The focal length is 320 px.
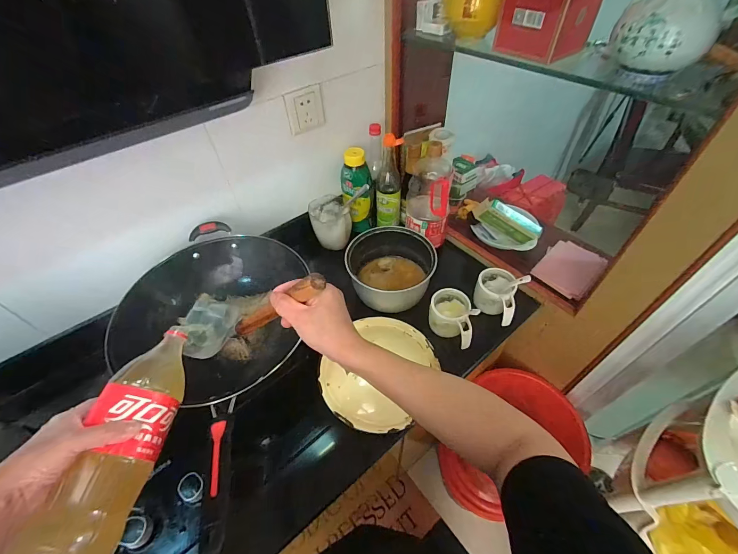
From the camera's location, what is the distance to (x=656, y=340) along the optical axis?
63.8 cm

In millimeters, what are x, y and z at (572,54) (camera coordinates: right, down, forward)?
(359, -394, 571)

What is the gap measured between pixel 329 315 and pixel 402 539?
0.887 feet

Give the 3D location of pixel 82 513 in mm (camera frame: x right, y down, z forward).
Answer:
(-295, 243, 332)

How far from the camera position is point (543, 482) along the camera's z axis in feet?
0.988

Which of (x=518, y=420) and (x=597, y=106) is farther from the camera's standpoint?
(x=597, y=106)

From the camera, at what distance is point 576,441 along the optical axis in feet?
2.600

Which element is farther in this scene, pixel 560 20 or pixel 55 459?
pixel 560 20

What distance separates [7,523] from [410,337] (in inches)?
23.63

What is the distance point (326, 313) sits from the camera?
14.61 inches

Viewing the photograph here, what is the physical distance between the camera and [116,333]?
549 mm

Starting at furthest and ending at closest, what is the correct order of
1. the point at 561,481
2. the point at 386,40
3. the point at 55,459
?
the point at 386,40
the point at 55,459
the point at 561,481

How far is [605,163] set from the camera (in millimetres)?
1604

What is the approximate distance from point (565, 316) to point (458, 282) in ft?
0.930

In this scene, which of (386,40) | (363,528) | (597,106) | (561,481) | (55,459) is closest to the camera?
(561,481)

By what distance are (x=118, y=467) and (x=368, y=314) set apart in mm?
573

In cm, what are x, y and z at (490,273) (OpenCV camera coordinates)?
(27.9, -0.9, 74.4)

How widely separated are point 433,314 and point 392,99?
53.7cm

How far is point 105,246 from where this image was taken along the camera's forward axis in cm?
66.3

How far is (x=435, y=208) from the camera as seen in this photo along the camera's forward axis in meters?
0.777

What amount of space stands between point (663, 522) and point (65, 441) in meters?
0.863

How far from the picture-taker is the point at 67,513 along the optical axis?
0.329 m

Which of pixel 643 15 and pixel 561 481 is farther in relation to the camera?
pixel 643 15
